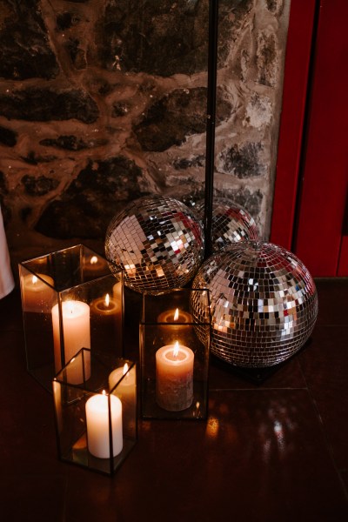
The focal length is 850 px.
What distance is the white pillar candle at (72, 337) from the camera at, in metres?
~1.578 metres
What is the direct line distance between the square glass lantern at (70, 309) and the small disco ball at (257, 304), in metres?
~0.347 metres
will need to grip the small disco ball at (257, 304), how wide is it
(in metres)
~0.238 metres
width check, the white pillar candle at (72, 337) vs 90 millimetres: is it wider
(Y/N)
N
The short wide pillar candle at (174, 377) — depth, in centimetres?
~154.6 centimetres
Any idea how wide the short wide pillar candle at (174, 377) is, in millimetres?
~67 millimetres
